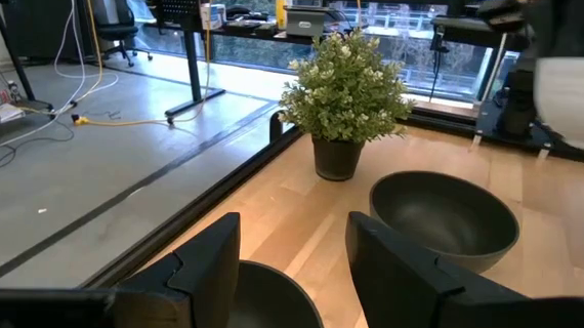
Quick check: is the black bowl at pixel (445, 212) left or right of the hand in the frame?
1) right
2) left
1) right
For a robot that picked up the black bowl at pixel (445, 212), which way would it carry it to reach the potted plant, left or right in the frame?
1) left
2) right
1) left
In this photo, which way must the black bowl at pixel (445, 212) travel vertically to reach the potted plant: up or down?
1) down
2) up
2) up
